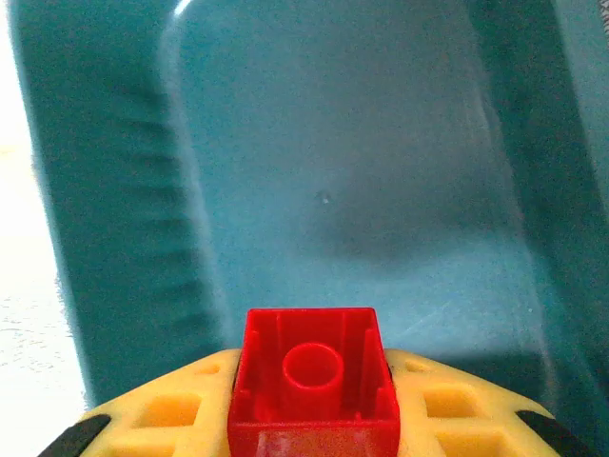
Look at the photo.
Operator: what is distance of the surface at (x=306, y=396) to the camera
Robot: 7 cm
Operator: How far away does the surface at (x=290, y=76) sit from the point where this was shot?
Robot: 15 cm
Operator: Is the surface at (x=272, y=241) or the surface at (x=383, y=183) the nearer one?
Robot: The surface at (x=383, y=183)
